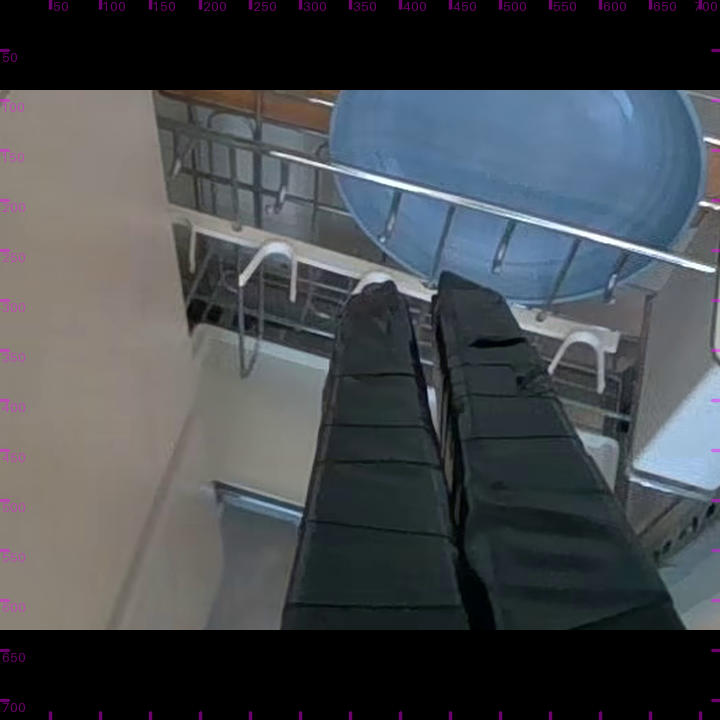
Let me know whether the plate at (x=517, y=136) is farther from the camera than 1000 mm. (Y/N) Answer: N.
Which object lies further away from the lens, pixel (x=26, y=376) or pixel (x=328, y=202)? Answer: Pixel (x=328, y=202).
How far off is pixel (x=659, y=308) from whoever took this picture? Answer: 563 mm.
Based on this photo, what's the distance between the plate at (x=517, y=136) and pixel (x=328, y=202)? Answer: 151 mm.
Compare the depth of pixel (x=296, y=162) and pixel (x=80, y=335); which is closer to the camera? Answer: Pixel (x=80, y=335).
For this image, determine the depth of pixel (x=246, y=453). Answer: 840 mm.
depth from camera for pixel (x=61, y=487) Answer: 373 mm.
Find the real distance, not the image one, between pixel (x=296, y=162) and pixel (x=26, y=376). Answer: 280 mm.
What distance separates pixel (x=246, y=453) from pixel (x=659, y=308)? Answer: 420 mm.
